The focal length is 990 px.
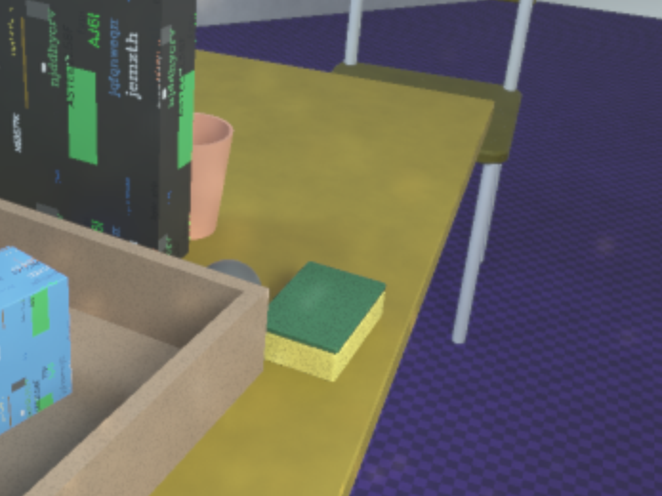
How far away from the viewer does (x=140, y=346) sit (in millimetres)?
773

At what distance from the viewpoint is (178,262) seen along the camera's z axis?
750 mm

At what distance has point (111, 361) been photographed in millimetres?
752

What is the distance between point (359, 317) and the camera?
0.786 m

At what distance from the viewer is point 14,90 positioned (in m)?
0.840

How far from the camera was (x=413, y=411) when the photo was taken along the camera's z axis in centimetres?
197.3

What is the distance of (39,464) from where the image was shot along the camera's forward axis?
64.7 cm

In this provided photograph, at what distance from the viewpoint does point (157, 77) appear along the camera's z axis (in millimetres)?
775
